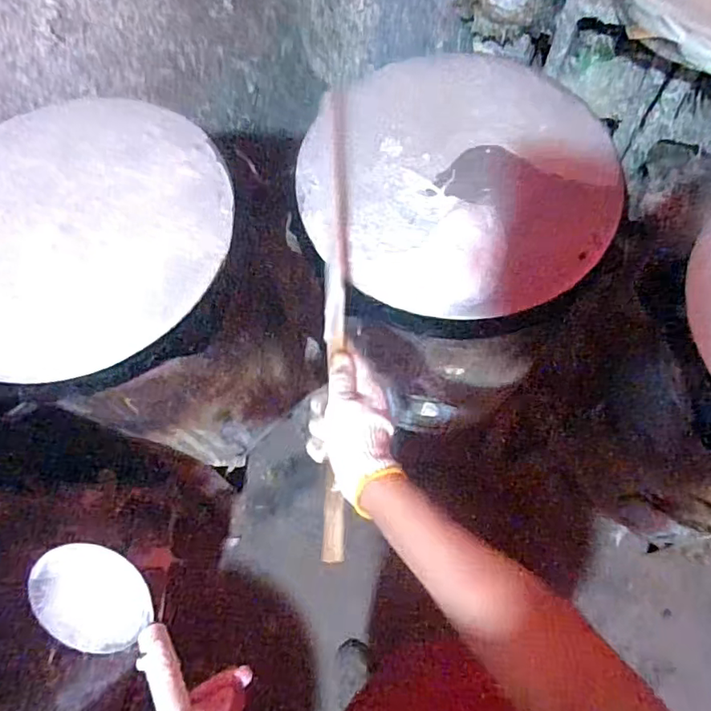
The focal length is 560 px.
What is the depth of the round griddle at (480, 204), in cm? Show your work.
Edge pixels: (294, 187), (625, 187)
Real size ≈ 38.5 cm
Size in pixels = 625 − 294 = 331 px
Depth = focal length × real size / size in pixels = 560 × 38.5 / 331 = 65.1 cm
